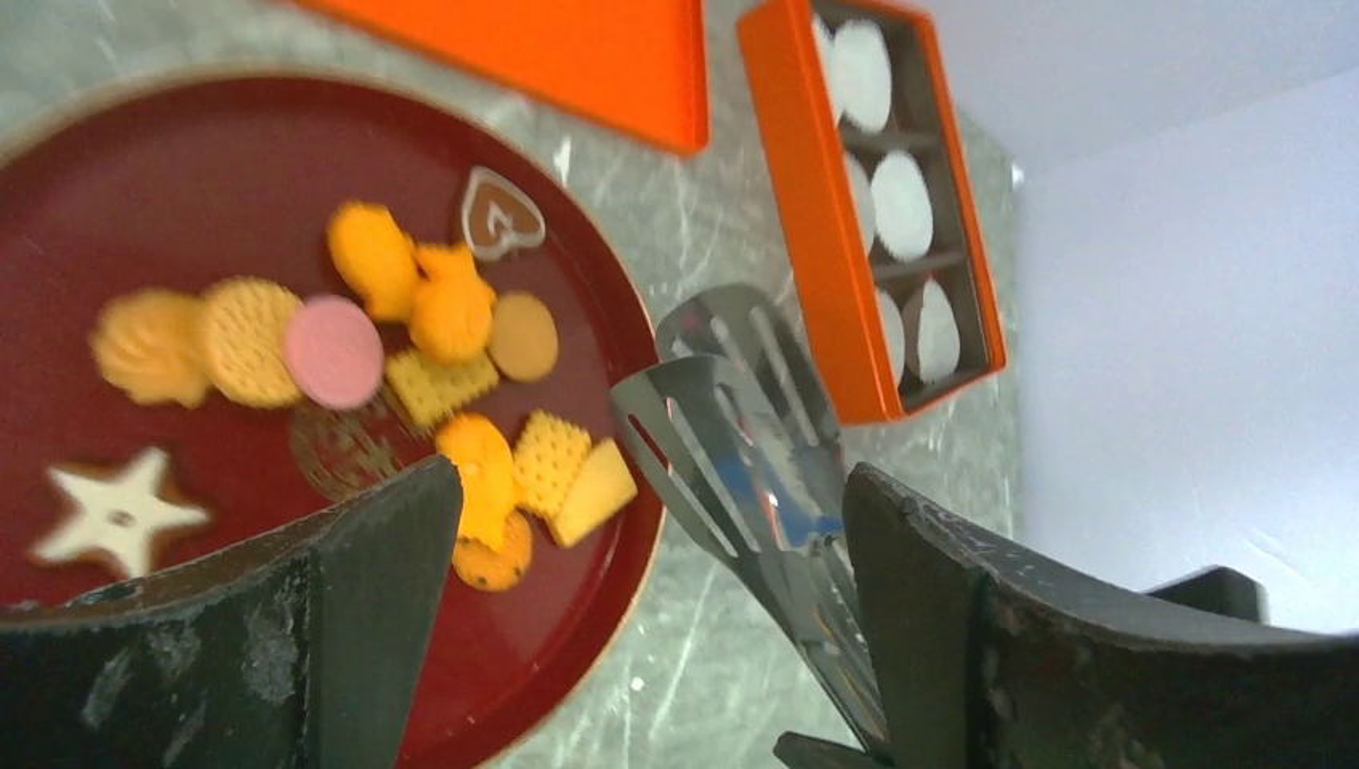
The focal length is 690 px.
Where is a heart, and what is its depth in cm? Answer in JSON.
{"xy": [502, 217], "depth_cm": 34.5}
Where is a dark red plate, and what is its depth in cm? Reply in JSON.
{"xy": [177, 193], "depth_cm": 26.2}
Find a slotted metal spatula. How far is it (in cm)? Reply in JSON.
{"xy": [696, 409], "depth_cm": 16.3}
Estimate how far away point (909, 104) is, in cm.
61.6
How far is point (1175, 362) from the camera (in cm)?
71.3
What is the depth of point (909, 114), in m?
0.615
